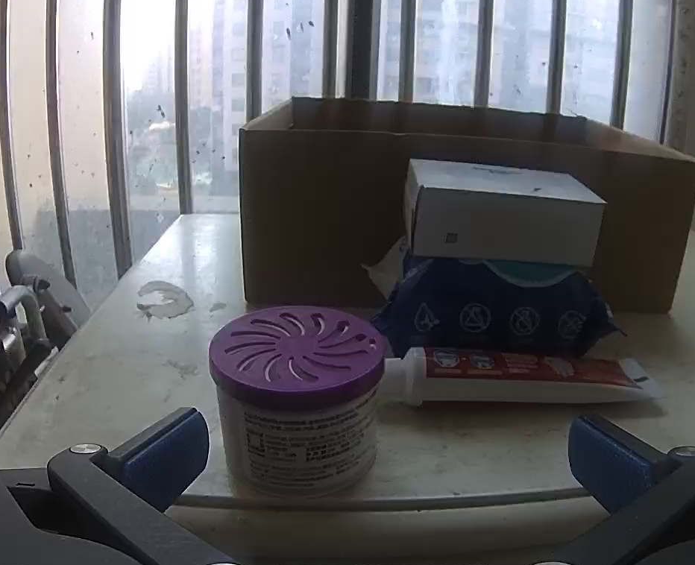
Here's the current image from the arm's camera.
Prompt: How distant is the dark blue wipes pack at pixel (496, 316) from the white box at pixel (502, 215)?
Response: 4.9 cm

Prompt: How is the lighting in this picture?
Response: Backlit, with a bright window and dim foreground.

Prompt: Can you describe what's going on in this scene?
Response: Several household items sit on a pale, worn surface by a barred window: a round tub with a slotted lid, a tube, a soft packet with a small box on top, and a big open cardboard box behind them. Two gripper fingers reach in from the bottom corners, and tall buildings are visible outside.

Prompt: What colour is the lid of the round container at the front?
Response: The lid is purple.

